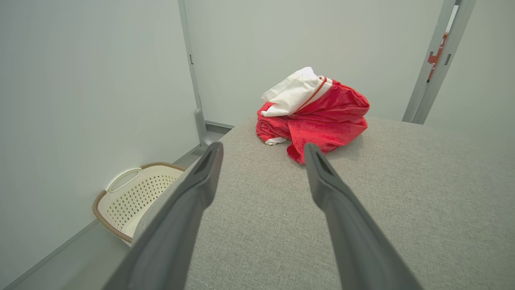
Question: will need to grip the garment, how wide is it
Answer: Approx. 18.1 centimetres.

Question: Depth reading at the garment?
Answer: Approx. 34.0 centimetres.

